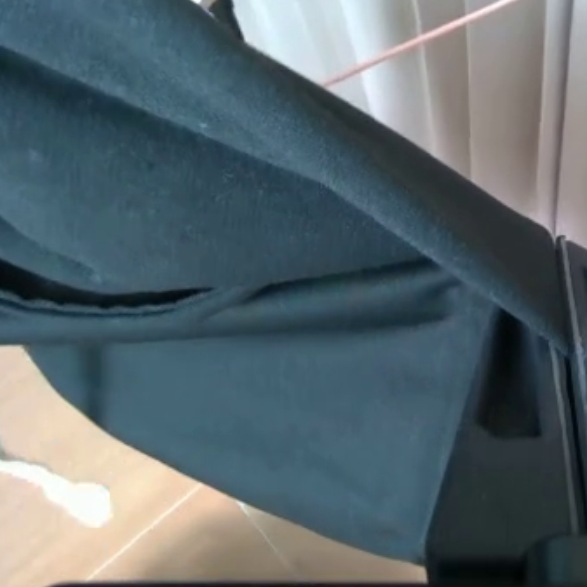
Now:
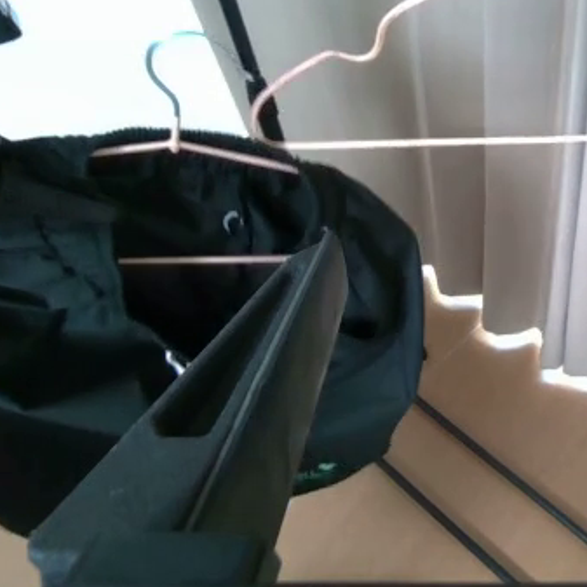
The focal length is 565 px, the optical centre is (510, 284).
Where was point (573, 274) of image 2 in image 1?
[558, 202]
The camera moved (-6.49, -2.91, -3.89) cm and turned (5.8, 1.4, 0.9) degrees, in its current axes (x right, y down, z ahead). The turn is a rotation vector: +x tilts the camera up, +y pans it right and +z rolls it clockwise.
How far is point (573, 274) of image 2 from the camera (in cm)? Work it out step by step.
Same point in image 1: (558, 202)
Lens distortion: small
Corrected for the turn = (558, 202) rotated by (-5.8, -1.4, -0.9) degrees = (543, 259)
Disparity in x = 543 - 573 = -30 px
Pixels from centre = 543 - 510 = 33 px
Depth = (focal length * move right - pixels from centre * move ahead) / disparity = (565 * (-6.49) - 33 * (-3.89)) / (-30) = (-3666.85 - (-128.37)) / (-30) = -3538.48 / (-30) = 117.9 cm
